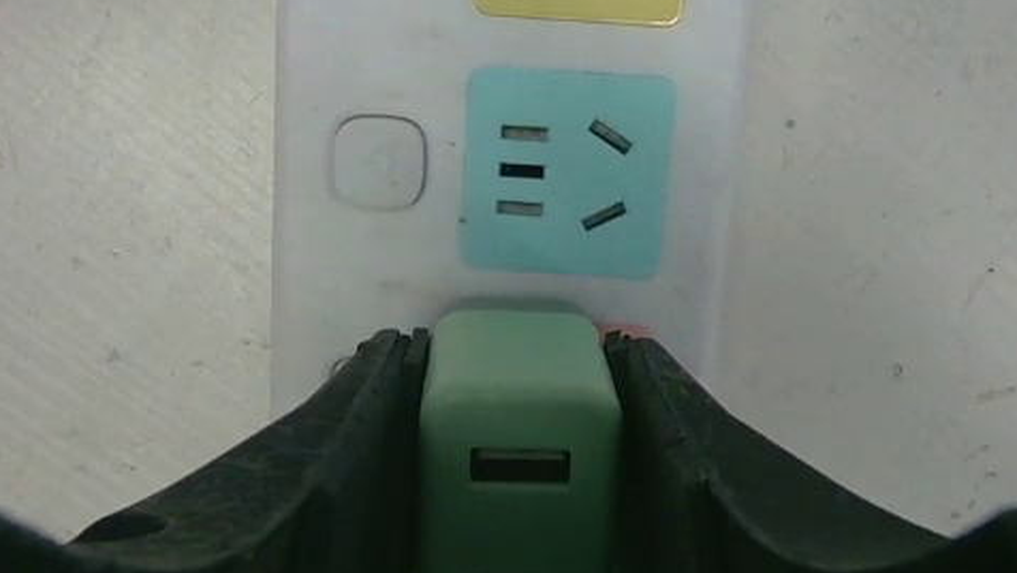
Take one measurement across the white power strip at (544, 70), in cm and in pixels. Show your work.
Actual size ≈ 8.0 cm
Edges: (280, 63), (743, 76)
Size in pixels = sqrt((743 - 280)^2 + (76 - 63)^2) = 463 px
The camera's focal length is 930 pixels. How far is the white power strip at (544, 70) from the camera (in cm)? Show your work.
Distance from the camera = focal length * actual size / size in pixels = 930 * 8.0 / 463 = 16.1 cm
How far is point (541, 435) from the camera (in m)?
0.12
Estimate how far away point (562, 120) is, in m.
0.16
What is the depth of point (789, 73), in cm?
18.1
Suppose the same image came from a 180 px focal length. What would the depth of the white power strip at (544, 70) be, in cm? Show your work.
Distance from the camera = focal length * actual size / size in pixels = 180 * 8.0 / 463 = 3.1 cm
